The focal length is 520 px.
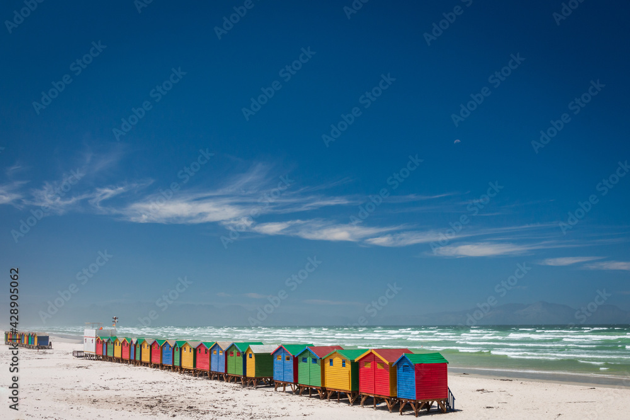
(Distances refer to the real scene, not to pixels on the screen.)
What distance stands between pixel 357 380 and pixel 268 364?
26.6 ft

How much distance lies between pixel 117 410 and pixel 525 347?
62.8 m

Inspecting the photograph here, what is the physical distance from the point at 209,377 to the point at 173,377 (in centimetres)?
288

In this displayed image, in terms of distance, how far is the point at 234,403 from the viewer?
2620 centimetres

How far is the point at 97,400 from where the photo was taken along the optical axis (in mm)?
26609

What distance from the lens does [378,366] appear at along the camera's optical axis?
24250mm

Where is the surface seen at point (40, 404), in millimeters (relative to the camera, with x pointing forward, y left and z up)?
(24547, 12958, -9194)

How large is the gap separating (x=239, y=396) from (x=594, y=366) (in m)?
34.4

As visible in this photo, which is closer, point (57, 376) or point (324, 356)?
point (324, 356)

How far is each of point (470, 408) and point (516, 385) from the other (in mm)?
11186

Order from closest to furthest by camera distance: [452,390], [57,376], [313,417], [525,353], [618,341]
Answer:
[313,417] → [452,390] → [57,376] → [525,353] → [618,341]

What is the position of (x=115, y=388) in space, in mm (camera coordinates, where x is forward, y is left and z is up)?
(31703, 12163, -10875)

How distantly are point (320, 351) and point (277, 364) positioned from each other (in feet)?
13.4

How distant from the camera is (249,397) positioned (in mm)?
28203

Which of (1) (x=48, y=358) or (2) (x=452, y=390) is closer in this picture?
(2) (x=452, y=390)

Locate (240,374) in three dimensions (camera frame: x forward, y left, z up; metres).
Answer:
(33.06, 4.75, -10.50)

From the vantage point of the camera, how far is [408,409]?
24.4 m

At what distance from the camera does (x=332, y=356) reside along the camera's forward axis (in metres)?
26.7

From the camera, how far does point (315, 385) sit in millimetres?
27516

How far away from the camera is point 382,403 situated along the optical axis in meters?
26.0

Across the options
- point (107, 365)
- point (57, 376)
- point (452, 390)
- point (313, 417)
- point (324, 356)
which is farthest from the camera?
point (107, 365)

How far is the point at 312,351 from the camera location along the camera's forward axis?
1086 inches

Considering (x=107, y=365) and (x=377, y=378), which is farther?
(x=107, y=365)
